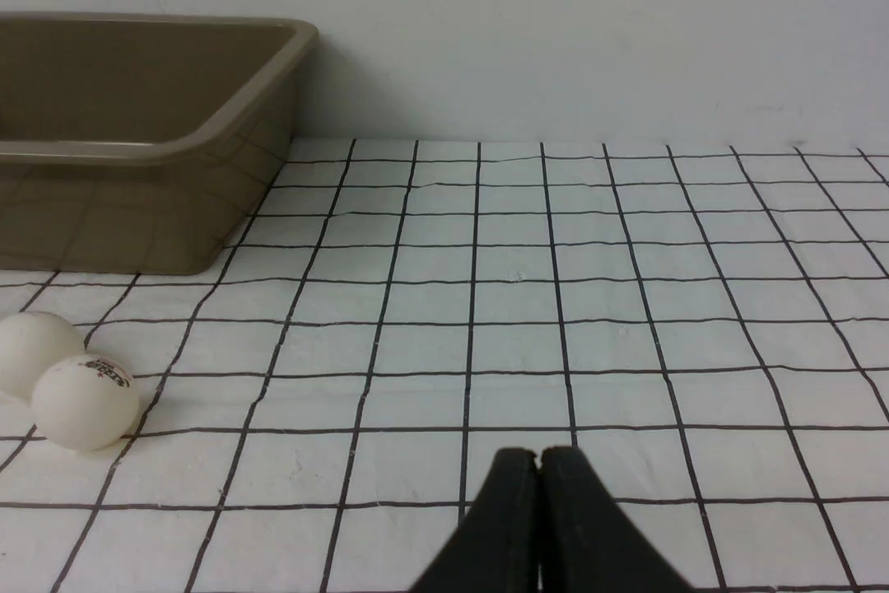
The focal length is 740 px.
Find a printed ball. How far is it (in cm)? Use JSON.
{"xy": [84, 398], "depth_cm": 30.7}
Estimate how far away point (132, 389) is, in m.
0.328
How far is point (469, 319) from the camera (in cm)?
39.7
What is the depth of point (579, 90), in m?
0.544
